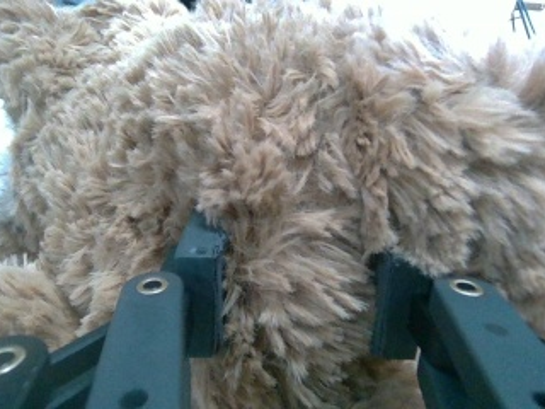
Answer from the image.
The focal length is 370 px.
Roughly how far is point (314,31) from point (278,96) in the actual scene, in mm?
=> Roughly 19 millimetres.
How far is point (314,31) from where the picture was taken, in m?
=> Roughly 0.086 metres.
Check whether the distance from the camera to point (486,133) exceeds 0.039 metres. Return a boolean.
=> True
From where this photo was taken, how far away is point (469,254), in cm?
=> Roughly 7.7 centimetres.
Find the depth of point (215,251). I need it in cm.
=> Roughly 7.3 centimetres.
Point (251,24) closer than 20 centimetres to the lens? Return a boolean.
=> True
